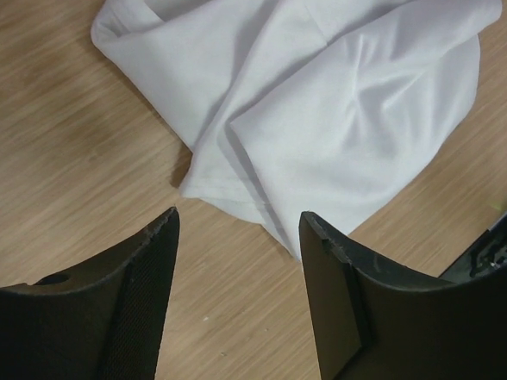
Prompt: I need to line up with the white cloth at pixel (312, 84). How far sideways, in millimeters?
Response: right 42 millimeters

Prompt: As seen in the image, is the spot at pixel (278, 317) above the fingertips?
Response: no

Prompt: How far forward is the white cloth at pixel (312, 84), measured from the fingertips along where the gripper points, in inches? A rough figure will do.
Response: approximately 3 inches

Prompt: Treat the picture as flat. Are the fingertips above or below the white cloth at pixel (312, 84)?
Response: below

